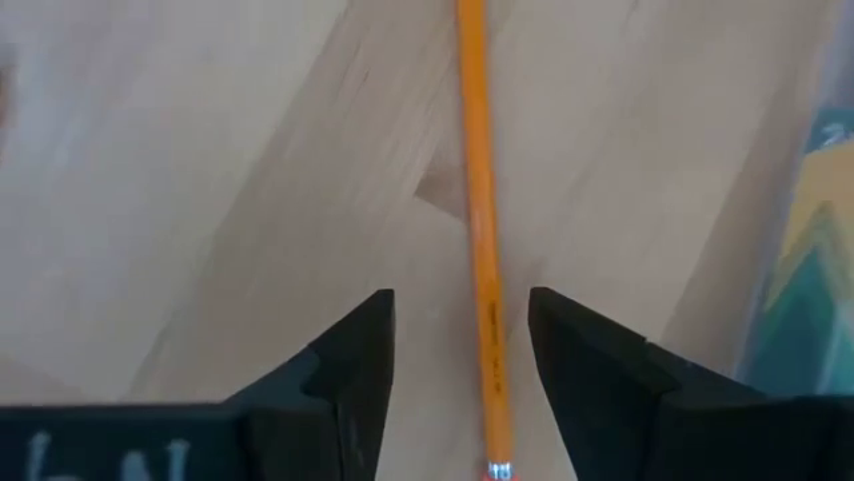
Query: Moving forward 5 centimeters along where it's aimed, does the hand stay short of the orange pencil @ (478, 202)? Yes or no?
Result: No.
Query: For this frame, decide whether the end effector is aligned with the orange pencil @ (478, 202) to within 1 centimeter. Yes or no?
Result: No.
